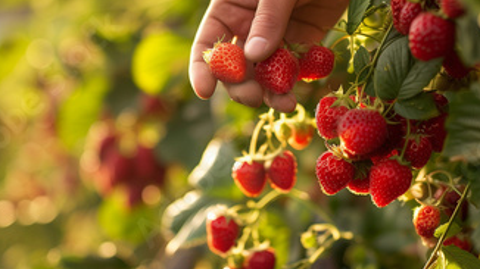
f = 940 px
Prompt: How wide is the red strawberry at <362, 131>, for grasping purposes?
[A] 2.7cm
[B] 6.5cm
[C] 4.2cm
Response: A

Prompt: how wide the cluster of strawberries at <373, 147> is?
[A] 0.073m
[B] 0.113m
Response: A

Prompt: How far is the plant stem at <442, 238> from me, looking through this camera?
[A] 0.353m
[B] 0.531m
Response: B

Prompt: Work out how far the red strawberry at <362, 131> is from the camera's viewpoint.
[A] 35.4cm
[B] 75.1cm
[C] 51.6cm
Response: C

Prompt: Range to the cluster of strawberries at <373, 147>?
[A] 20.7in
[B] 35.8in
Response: A

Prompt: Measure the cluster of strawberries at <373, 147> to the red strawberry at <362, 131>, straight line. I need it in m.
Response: 0.014m.

